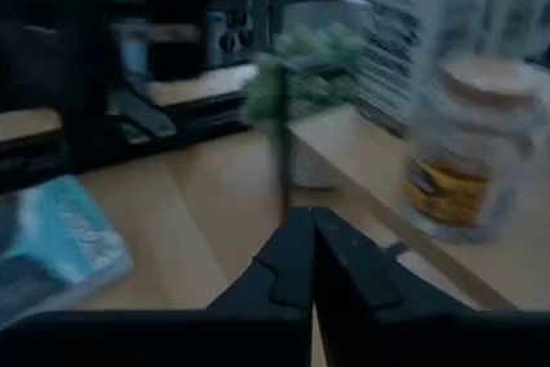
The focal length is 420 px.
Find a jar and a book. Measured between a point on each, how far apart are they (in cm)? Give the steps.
Jar: pixel (479, 118), depth ~ 13.6 cm
Book: pixel (19, 258), depth ~ 32.0 cm
Gap in the image plane ~ 28.1 cm
Depth gap = 32.0 - 13.6 = 18.4 cm
Straight-line distance = sqrt(gap in the image plane**2 + depth gap**2) = sqrt(28.1**2 + 18.4**2) = 33.6 cm
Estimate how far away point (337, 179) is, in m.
0.19
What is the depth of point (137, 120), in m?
0.47
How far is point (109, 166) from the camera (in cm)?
43.7
